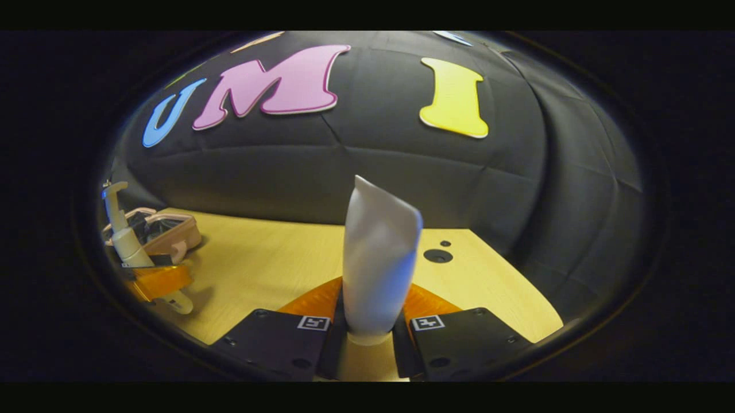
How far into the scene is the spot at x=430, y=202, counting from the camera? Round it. approximately 42cm
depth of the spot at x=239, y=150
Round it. approximately 29cm
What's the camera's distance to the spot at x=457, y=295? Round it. approximately 21cm
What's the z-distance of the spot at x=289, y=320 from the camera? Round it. approximately 6cm
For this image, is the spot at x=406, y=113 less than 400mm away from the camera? yes
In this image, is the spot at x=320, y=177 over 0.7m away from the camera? no
